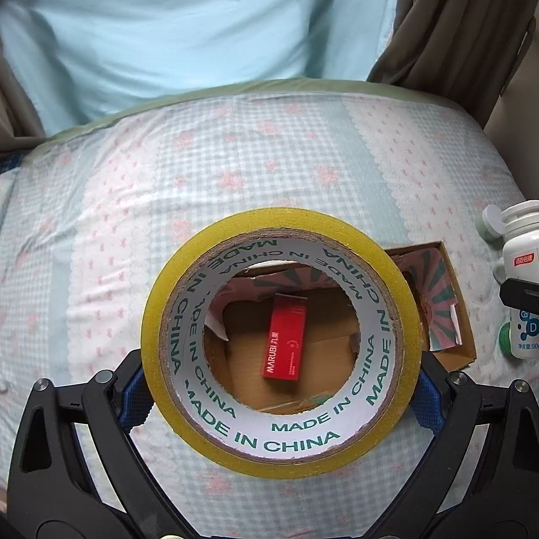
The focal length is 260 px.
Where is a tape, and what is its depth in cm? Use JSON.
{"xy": [318, 440], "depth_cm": 7.4}
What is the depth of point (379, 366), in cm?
8.5
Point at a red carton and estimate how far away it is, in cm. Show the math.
Location: (287, 319)
Endpoints: (268, 335), (302, 339)
Apparent span = √((302 − 268)² + (339 − 335)²) = 34 px
True span ≈ 4.0 cm
Depth = focal length × true span ÷ apparent span = 260 × 4.0 ÷ 34 = 30.6 cm
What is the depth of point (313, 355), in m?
0.321
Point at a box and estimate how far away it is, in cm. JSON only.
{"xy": [331, 324], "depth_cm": 33.8}
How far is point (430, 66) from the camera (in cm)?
52.3
